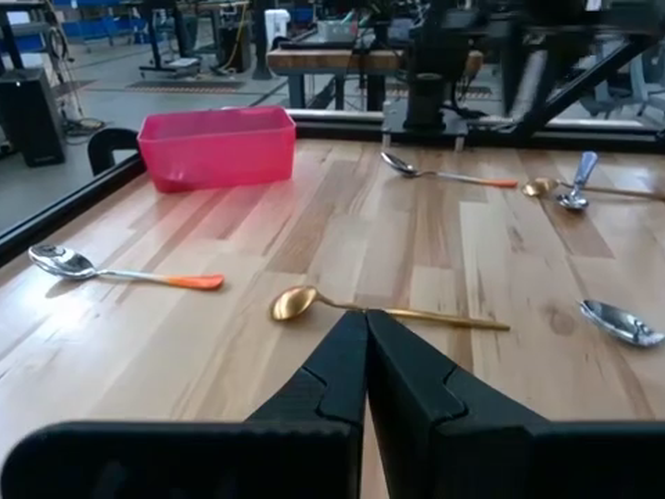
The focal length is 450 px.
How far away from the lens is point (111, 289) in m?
0.369

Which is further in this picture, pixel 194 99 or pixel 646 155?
pixel 194 99

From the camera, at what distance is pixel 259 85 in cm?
501.3

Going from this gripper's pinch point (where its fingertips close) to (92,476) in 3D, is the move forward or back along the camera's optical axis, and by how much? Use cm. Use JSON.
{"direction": "back", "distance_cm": 7.5}

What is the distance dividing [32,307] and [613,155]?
713 mm

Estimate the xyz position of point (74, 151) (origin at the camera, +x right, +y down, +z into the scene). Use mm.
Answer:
(-2003, -757, 3440)

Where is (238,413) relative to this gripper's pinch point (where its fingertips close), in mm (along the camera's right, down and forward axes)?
(-63, 75, 149)

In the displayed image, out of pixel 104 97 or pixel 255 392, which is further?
pixel 104 97

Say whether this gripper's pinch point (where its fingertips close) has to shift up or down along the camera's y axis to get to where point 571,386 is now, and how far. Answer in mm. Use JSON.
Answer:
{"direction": "down", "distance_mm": 63}

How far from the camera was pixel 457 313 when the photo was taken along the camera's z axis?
1.100ft

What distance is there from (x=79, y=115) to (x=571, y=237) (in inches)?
179.68

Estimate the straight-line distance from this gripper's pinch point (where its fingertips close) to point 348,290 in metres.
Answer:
0.255

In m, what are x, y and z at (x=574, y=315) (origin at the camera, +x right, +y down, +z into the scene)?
(0.178, 0.049, 0.331)

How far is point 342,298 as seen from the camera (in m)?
0.355

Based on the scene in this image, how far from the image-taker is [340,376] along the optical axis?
0.070m

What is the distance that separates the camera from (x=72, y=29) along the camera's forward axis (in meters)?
5.542

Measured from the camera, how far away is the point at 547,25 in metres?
0.392

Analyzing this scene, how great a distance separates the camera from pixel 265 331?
0.321 metres

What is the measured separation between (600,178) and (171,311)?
1.724 feet

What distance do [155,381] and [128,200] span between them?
0.315 meters

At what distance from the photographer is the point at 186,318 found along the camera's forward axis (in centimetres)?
33.5

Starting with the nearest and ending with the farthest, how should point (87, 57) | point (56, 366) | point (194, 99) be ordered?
point (56, 366)
point (194, 99)
point (87, 57)

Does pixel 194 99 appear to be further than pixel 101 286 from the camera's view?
Yes

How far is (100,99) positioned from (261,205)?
4978mm

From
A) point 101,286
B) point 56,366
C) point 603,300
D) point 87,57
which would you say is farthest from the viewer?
point 87,57

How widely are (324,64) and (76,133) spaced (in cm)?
302.8

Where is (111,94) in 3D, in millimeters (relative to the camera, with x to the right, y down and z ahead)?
(-2396, -1674, 4823)
